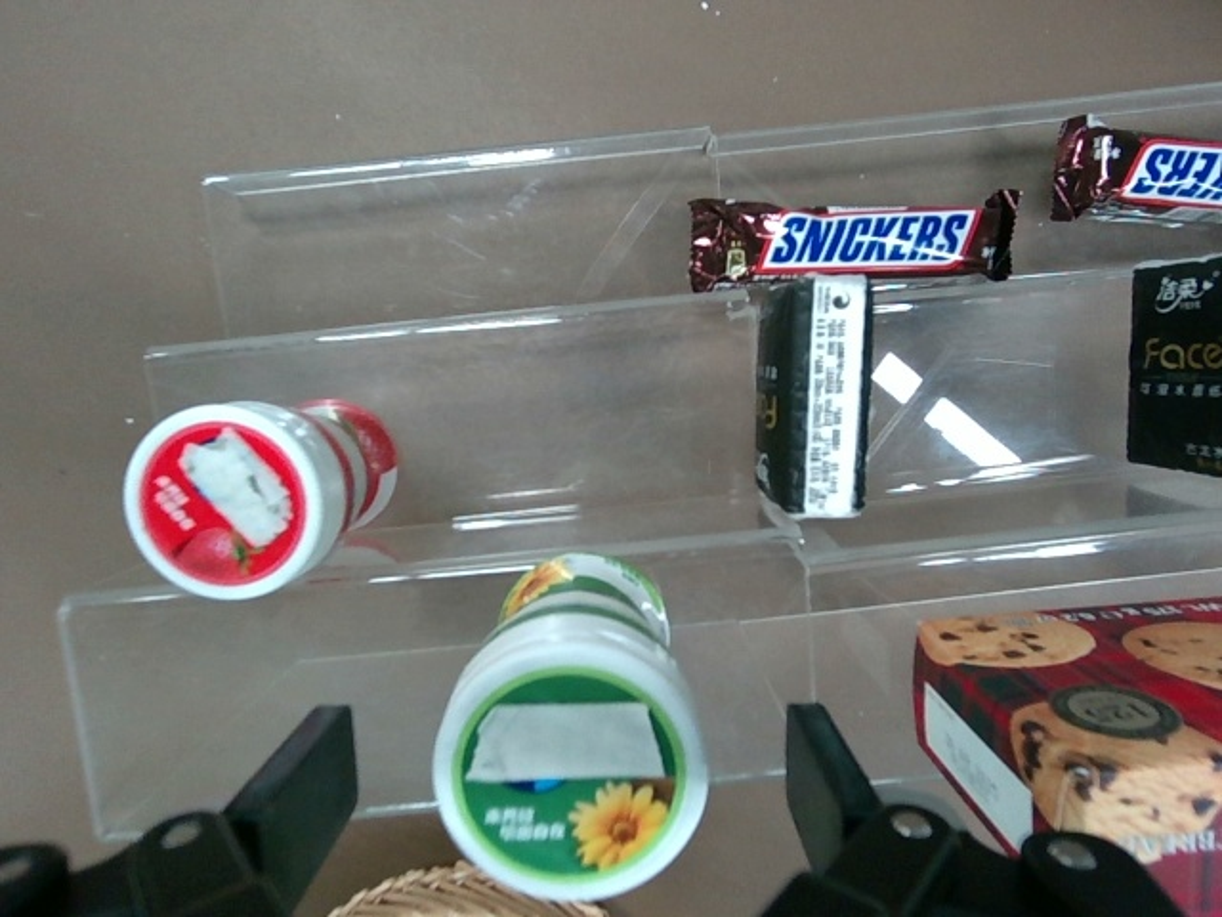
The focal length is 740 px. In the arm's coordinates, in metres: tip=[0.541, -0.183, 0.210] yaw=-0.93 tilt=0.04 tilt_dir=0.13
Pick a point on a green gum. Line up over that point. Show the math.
Green gum: pixel (569, 747)
Going straight down, the gripper lands at: (573, 712)
Error right in the picture ~ 0.000 m
Error up in the picture ~ -0.001 m
Picture right, in the arm's axes = (cos(yaw), sin(yaw)) = (cos(-0.93), sin(-0.93)) = (0.598, -0.802)
Picture up, in the arm's axes = (-sin(yaw), cos(yaw)) = (0.802, 0.598)
Move = error right * picture right + error up * picture up = 0.000 * (0.598, -0.802) + (-0.001) * (0.802, 0.598) = (-0.001, -0.001) m
New position = tip + move = (0.541, -0.183) + (-0.001, -0.001) = (0.540, -0.184) m
Distance to move = sqrt((-0.001)**2 + (-0.001)**2) = 0.001 m
Lined up before the move (within 0.02 m)? 0.001 < 0.02, so yes
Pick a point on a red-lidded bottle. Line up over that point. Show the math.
Red-lidded bottle: pixel (237, 491)
Going straight down, the gripper lands at: (573, 712)
Error right in the picture ~ -0.093 m
Error up in the picture ~ 0.042 m
Picture right, in the arm's axes = (cos(yaw), sin(yaw)) = (cos(-0.93), sin(-0.93)) = (0.598, -0.802)
Picture up, in the arm's axes = (-sin(yaw), cos(yaw)) = (0.802, 0.598)
Move = error right * picture right + error up * picture up = -0.093 * (0.598, -0.802) + 0.042 * (0.802, 0.598) = (-0.022, 0.100) m
New position = tip + move = (0.541, -0.183) + (-0.022, 0.100) = (0.519, -0.083) m
Distance to move = sqrt((-0.022)**2 + 0.100**2) = 0.102 m
Lined up before the move (within 0.02 m)? 0.102 >= 0.02, so no
